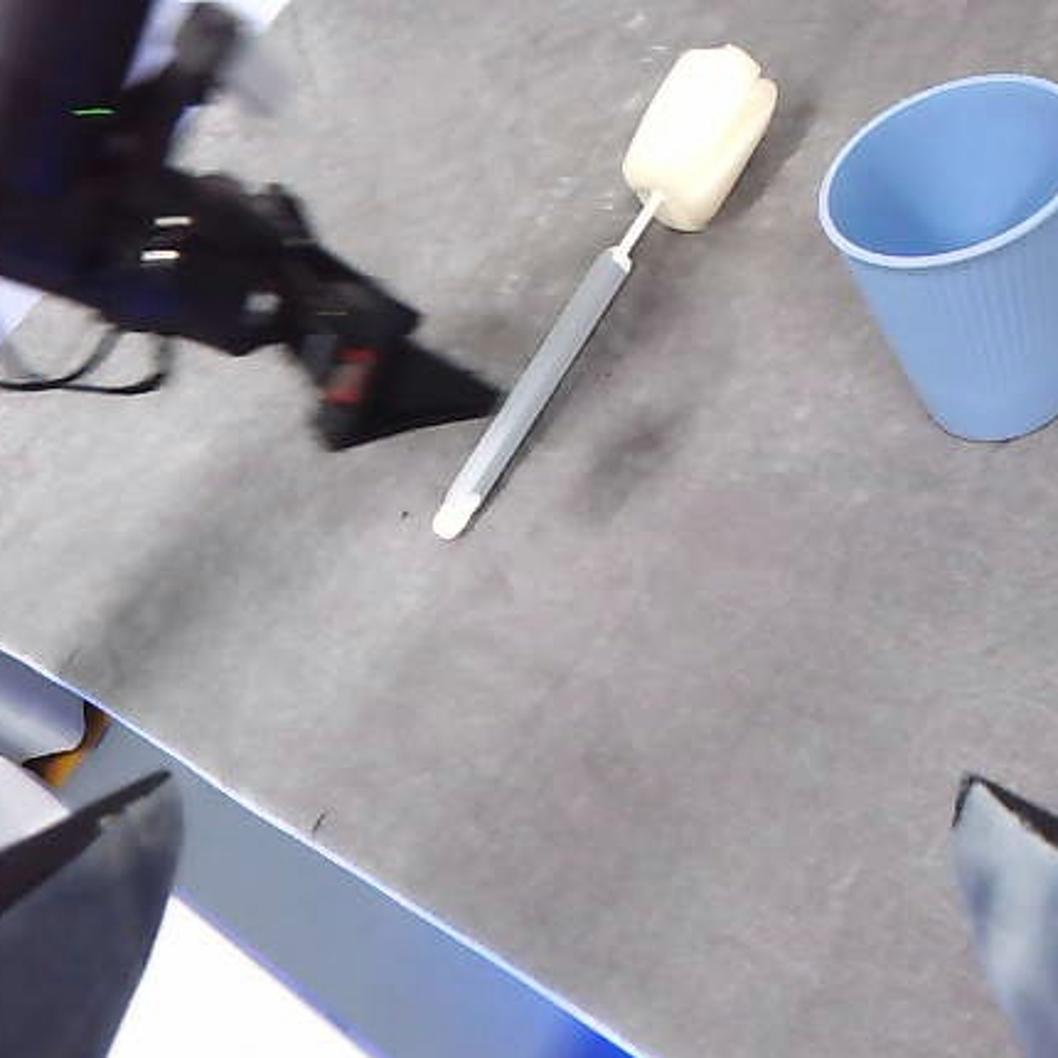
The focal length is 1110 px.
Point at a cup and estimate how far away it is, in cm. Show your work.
Location: (955, 202)
Opposite edges: (943, 428), (961, 79)
Size in the image = √((961 - 943)² + (428 - 79)²) = 349 px
Real size ≈ 12.0 cm
Distance from the camera = focal length · real size / size in the image = 1110 · 12.0 / 349 = 38.2 cm
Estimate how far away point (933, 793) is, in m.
0.361
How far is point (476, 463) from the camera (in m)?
0.524
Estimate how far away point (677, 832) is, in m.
0.393
